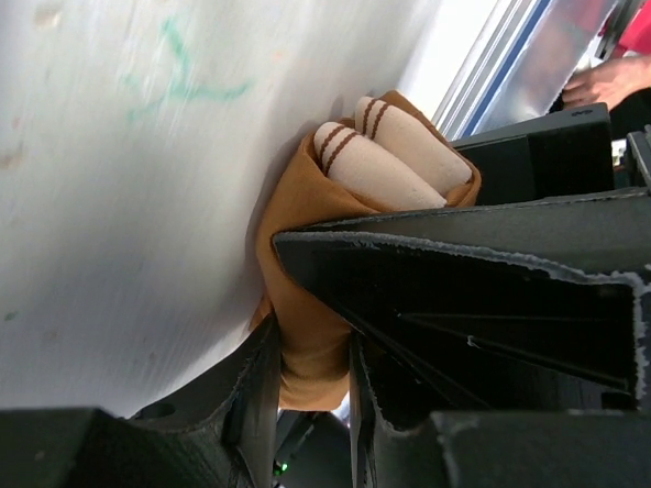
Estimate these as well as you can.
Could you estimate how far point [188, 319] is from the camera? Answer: It's 11.8 cm away.
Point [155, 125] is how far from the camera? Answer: Somewhere near 7.1 cm.
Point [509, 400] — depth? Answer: About 8.8 cm.
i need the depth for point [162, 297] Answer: Estimated at 10.1 cm.
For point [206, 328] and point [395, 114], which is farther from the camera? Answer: It would be point [206, 328].
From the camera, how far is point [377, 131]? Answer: I'd estimate 11.1 cm.
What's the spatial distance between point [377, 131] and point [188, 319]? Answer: ~7.2 cm
